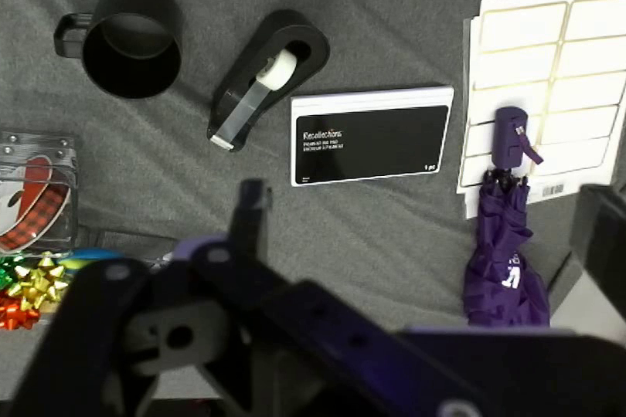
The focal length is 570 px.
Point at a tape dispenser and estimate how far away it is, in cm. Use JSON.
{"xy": [286, 52], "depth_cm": 58.2}
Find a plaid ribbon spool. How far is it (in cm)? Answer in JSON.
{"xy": [28, 230], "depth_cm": 54.4}
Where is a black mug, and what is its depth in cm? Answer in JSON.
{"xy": [121, 37], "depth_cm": 56.2}
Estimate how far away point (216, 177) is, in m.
0.692
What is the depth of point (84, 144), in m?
0.632
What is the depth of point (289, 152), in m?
0.693
